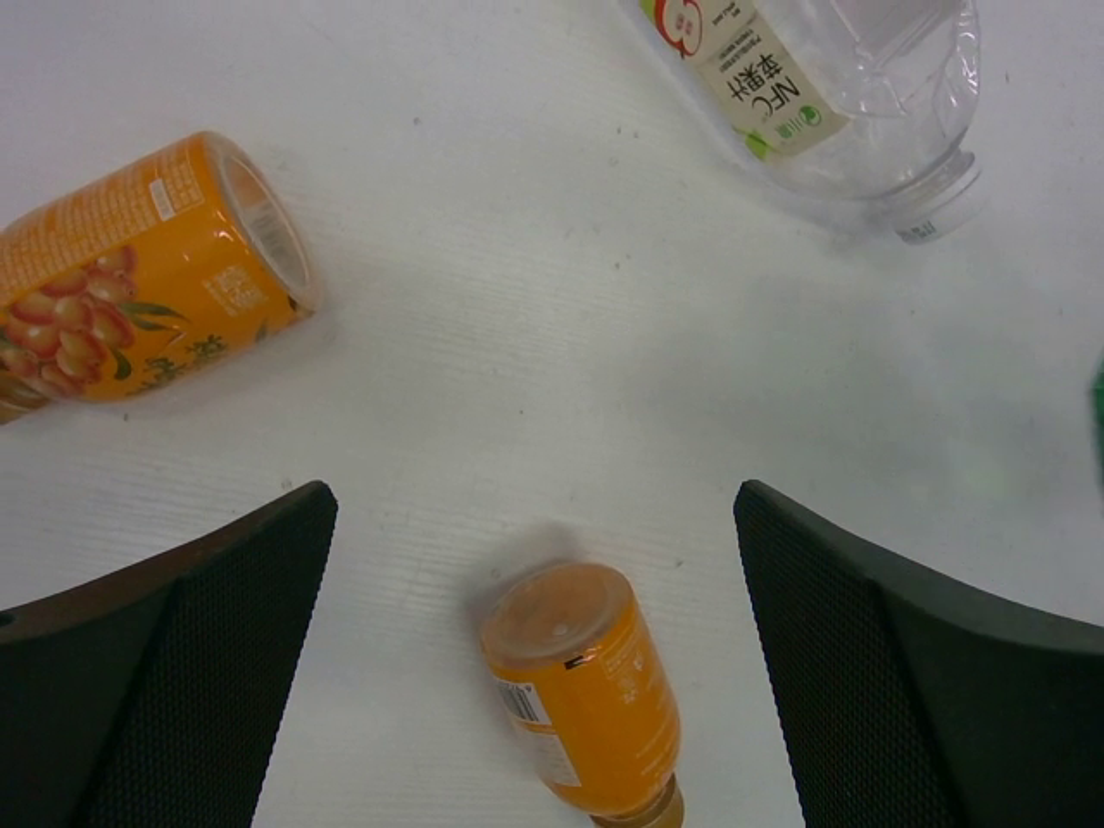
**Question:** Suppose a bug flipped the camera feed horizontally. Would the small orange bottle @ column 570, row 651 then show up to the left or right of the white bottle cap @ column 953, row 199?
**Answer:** right

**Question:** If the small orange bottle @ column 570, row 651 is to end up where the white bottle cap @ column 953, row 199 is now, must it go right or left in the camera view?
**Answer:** right

